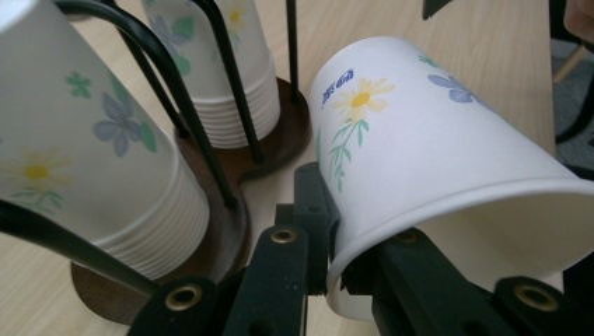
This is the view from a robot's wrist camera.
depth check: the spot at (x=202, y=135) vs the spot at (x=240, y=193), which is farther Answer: the spot at (x=240, y=193)
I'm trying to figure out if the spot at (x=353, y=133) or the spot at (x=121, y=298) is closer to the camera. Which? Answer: the spot at (x=353, y=133)
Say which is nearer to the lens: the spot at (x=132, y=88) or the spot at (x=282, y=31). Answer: the spot at (x=132, y=88)
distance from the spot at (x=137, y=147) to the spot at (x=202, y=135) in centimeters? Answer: 2.9 cm
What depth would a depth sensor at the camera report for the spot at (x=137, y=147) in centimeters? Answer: 12.2 cm
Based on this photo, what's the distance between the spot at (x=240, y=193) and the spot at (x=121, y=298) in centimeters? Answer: 8.8 cm
